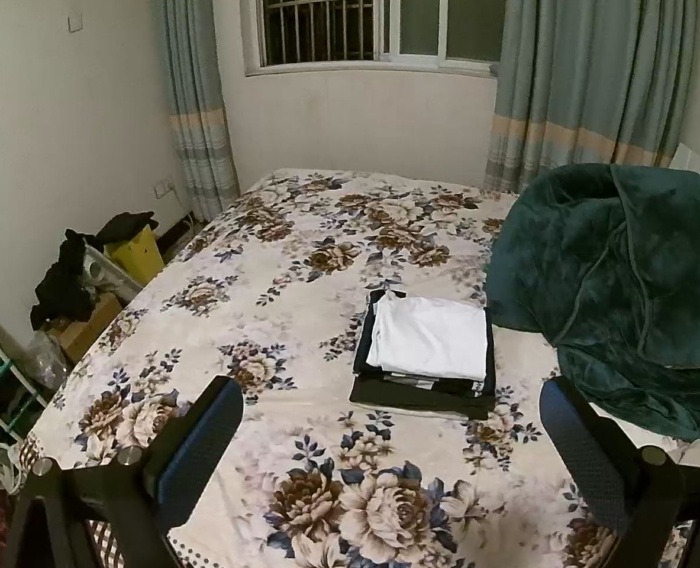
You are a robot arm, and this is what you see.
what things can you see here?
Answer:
bed, floral sheet, folded clothes, green blanket, curtains, window, cardboard box, gripper fingers
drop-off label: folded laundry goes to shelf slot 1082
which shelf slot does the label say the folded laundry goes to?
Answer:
slot 1082
I want to know how far the floral bed sheet at pixel (292,284) is from the camera. Answer in meters. No need to be exact.
Answer:
1.0
Which one is deeper in the image, the point at (342,122) or the folded white garment at pixel (434,336)?
Answer:
point at (342,122)
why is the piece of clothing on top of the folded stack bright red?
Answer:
it's not red, the top piece on the stack is white.
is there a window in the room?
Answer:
yes, there is
